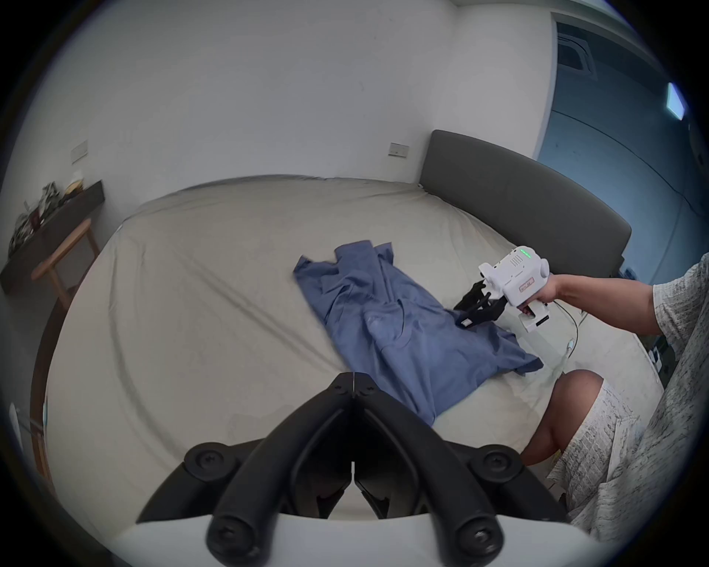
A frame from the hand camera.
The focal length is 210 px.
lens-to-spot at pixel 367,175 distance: 1357 millimetres
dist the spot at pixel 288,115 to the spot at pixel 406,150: 877 millimetres
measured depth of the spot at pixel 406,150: 1329 millimetres
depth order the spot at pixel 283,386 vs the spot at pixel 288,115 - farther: the spot at pixel 288,115
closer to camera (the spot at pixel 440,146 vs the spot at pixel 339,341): the spot at pixel 339,341
